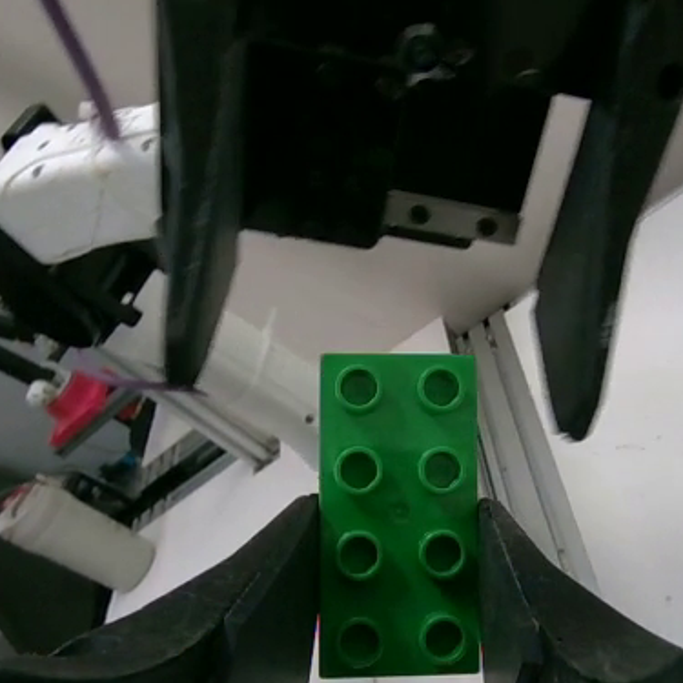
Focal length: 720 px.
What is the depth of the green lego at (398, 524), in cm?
13.8
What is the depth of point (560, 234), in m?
0.18
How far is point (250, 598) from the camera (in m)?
0.09
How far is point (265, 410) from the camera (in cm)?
53.0
